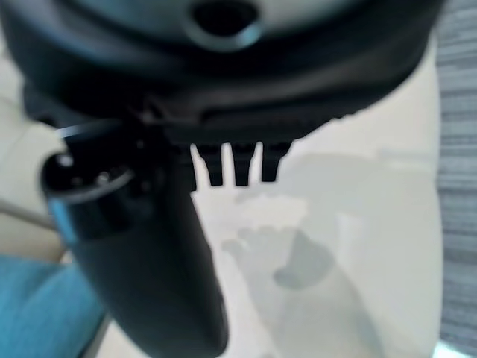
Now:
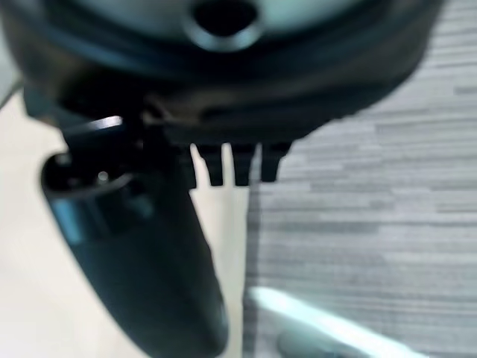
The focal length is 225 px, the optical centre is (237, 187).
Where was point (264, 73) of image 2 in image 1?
on the gripper
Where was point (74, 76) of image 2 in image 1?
on the gripper
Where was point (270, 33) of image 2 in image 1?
on the gripper
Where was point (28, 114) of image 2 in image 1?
on the gripper
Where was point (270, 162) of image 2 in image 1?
on the gripper
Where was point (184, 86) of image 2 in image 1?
on the gripper
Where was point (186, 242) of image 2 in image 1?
on the gripper
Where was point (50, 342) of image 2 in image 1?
out of view
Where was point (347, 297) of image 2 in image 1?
out of view
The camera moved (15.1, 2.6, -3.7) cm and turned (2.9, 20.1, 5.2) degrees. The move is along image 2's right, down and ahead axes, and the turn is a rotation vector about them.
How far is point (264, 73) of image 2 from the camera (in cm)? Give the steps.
Match in image 1: it moves with the camera, so can't triangulate
Depth ≈ 5.0 cm
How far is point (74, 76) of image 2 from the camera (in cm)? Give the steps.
Match in image 1: it moves with the camera, so can't triangulate
Depth ≈ 5.0 cm
